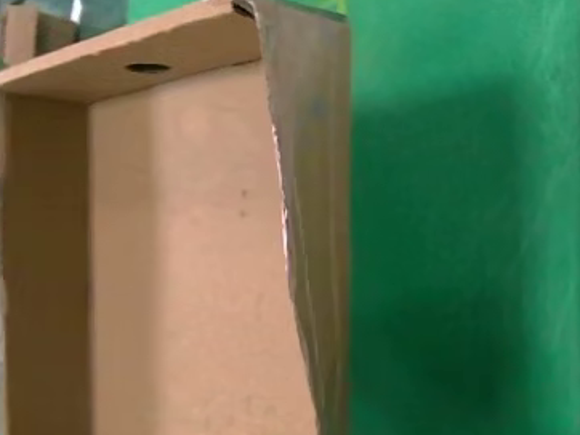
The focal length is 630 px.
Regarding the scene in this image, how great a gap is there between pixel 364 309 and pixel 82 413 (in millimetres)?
170

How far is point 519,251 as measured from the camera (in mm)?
264

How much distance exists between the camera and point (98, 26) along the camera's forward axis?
3.377 m

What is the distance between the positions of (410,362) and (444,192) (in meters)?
0.084

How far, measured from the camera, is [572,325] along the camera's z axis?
245 mm

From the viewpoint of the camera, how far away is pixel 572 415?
0.788 feet

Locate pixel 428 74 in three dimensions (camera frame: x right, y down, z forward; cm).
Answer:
(6.9, -7.2, 32.1)

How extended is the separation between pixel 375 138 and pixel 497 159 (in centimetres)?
8.4

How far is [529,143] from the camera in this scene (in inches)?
10.48

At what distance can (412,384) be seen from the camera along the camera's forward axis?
30.4cm

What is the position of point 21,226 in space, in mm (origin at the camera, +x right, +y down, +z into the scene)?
(-145, 5, 336)

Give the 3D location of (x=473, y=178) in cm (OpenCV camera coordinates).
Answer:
(8.4, -1.8, 28.9)

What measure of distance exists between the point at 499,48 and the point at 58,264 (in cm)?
25.3

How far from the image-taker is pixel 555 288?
0.250m

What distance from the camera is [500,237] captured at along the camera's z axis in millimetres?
273

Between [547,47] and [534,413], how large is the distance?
0.151 m

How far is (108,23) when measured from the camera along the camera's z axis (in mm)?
3246

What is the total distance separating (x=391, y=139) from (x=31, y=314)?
0.216 metres
